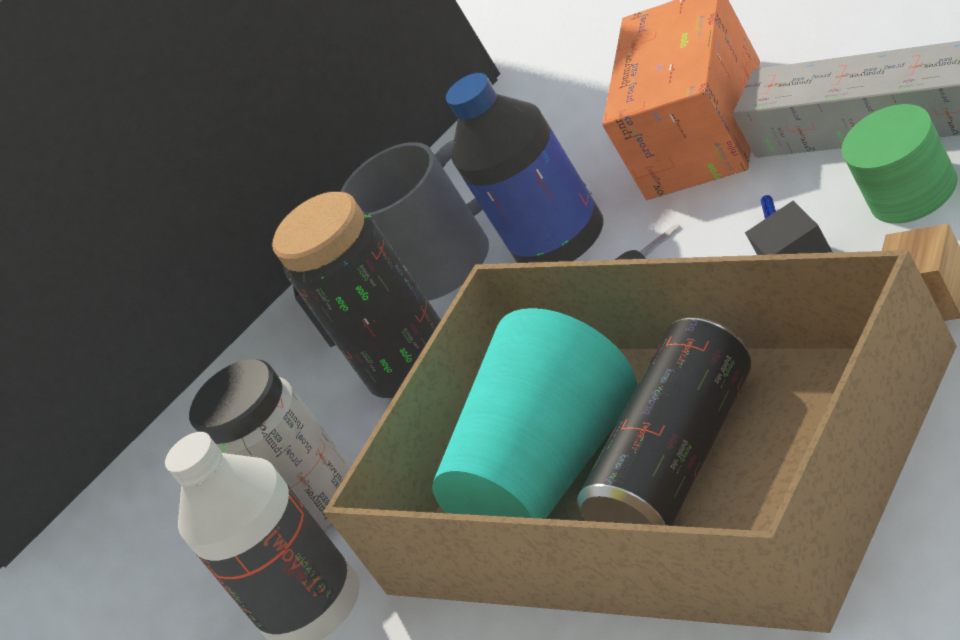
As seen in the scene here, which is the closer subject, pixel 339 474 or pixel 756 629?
pixel 756 629

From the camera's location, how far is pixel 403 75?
1.677m

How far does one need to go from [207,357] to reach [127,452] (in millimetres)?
88

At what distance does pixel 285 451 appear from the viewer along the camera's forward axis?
1.389 metres

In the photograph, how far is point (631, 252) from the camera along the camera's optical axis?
1.482 metres

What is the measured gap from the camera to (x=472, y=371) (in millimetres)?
1415

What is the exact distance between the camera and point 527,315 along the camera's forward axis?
1.327m

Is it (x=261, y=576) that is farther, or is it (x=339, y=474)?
(x=339, y=474)

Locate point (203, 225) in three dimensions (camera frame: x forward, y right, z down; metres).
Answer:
(1.605, -0.192, -0.066)

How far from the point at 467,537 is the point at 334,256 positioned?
0.781 ft

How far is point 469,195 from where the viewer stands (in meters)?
1.632

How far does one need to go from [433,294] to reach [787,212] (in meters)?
0.283

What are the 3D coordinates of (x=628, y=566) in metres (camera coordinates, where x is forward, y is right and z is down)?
(1.208, 0.078, 0.129)

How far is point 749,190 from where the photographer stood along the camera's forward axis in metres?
1.475

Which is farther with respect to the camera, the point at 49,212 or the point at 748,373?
the point at 49,212

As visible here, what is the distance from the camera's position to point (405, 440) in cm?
136.6

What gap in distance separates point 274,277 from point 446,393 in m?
0.294
